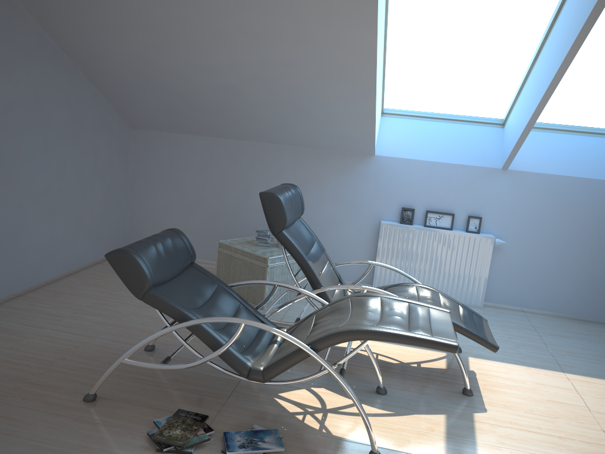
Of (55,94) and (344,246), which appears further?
(344,246)

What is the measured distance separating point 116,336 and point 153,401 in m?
1.04

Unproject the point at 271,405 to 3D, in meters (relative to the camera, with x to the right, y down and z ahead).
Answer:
(-0.19, 1.12, 3.29)

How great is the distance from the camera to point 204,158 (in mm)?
6100

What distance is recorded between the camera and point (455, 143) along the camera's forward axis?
5.66m

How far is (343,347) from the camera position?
4.28m

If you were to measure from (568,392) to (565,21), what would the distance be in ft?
8.93

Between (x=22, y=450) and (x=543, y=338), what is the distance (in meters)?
4.35

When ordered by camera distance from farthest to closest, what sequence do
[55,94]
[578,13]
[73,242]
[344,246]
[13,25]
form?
[344,246], [73,242], [55,94], [13,25], [578,13]

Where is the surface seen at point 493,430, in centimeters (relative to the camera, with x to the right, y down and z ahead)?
(119, 127, 326)

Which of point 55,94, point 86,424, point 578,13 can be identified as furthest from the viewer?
point 55,94

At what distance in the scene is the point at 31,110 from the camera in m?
4.52

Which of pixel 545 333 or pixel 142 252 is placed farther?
pixel 545 333

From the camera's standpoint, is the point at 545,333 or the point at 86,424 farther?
the point at 545,333

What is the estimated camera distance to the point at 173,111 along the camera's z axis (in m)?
5.58

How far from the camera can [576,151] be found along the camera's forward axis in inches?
215

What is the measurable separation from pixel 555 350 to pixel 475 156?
210 cm

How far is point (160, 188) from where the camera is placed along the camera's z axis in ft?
20.6

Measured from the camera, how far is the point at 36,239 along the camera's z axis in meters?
4.82

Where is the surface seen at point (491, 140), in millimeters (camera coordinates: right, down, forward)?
(2034, -930, 5627)

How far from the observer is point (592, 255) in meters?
5.47

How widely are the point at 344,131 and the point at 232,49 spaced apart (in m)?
1.51

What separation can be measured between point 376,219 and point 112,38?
3185 millimetres
